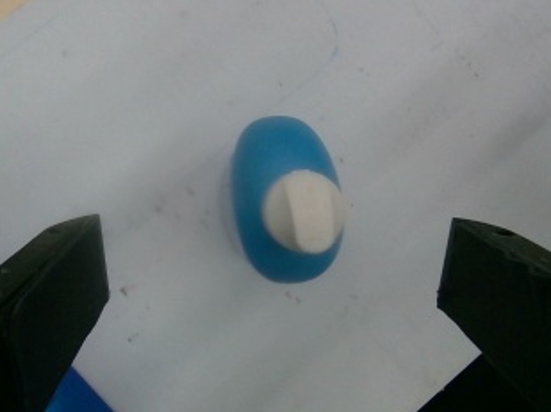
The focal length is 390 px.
Input: What is the maximum extent of the blue bottle? Roughly is fine.
Output: 79 mm
